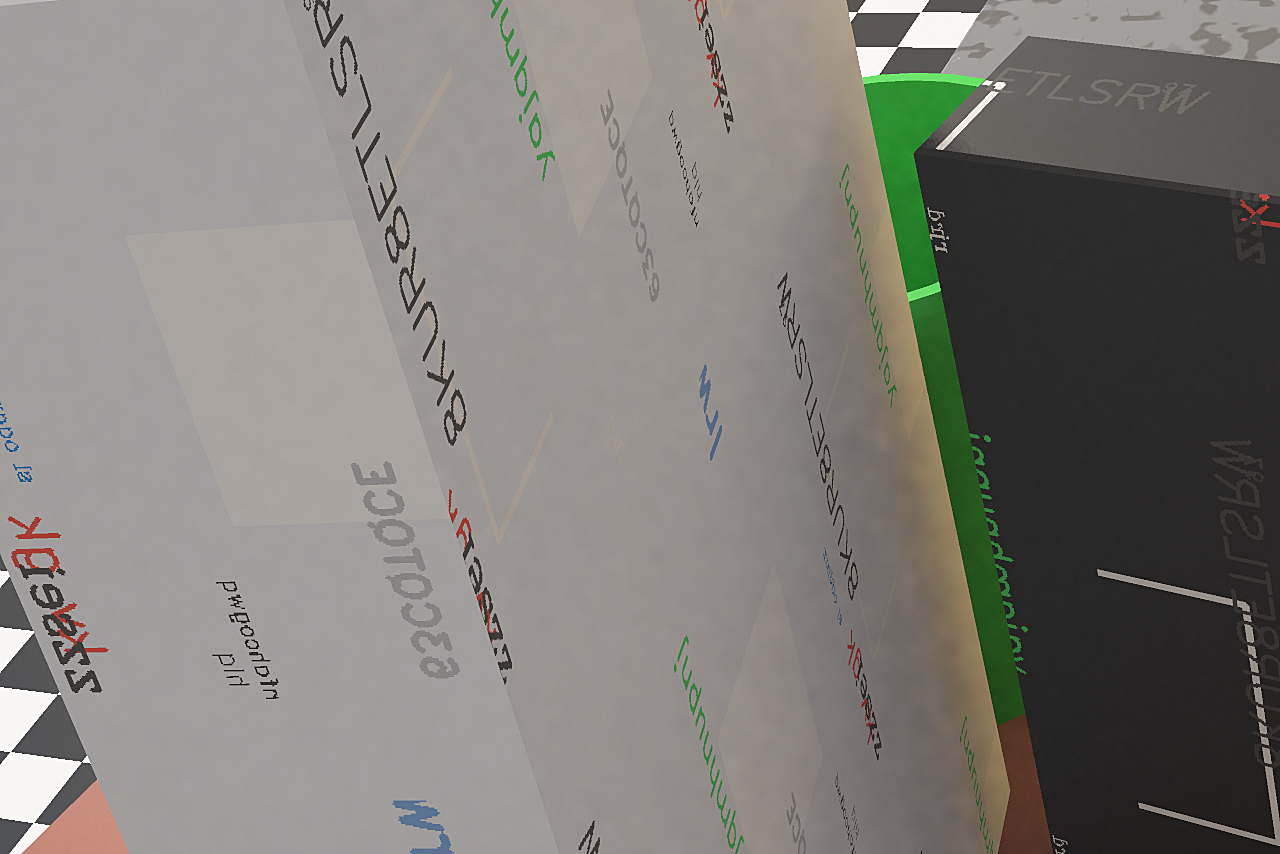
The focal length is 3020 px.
**camera to the point at (x=930, y=86) distance pls**
Approximately 23.9 inches

**camera to the point at (x=1213, y=844) distance pls**
Approximately 20.5 inches

**camera to the point at (x=673, y=334) distance pls**
Approximately 15.9 inches

**camera to the point at (x=126, y=249) distance pls**
Approximately 12.4 inches

**camera to the point at (x=161, y=305) distance pls**
Approximately 12.5 inches

**camera to the point at (x=1082, y=409) distance pls**
Approximately 18.8 inches

**Distance from the point at (x=1082, y=409) to the point at (x=161, y=305)?**
Approximately 7.9 inches

**How far does the camera sit from the point at (x=808, y=470)?**
Approximately 18.3 inches

